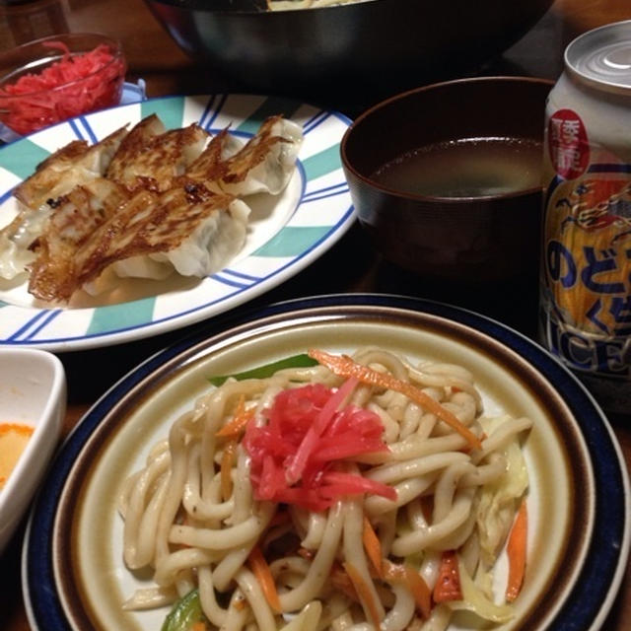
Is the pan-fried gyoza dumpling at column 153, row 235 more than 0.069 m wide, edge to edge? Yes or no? No
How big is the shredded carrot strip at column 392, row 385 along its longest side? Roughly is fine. 0.08 m
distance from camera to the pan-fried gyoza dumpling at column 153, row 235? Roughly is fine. 0.59 m
